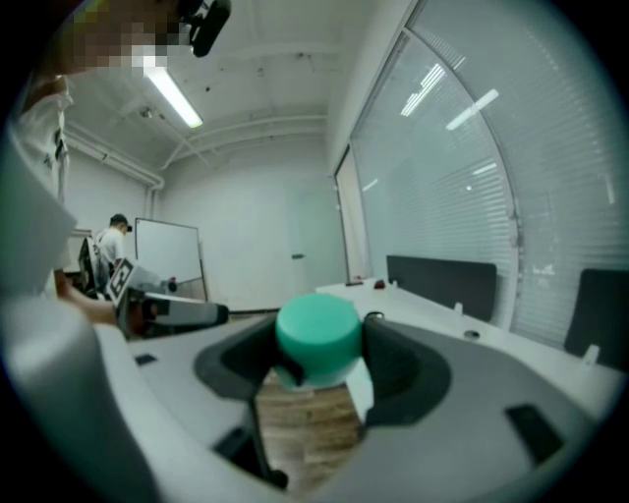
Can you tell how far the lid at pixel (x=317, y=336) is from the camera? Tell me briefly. The lid at pixel (x=317, y=336) sits about 0.08 m away.
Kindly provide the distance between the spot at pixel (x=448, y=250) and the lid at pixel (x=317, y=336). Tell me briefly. roughly 0.83 m
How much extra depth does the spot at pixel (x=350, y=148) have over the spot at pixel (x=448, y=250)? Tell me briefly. The spot at pixel (x=350, y=148) is farther by 0.97 m.
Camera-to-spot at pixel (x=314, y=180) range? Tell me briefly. It's 2.47 m away.
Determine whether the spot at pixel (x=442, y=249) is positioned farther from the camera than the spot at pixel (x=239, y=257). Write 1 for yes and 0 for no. 0
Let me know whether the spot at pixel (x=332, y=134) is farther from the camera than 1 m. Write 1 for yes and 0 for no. 1
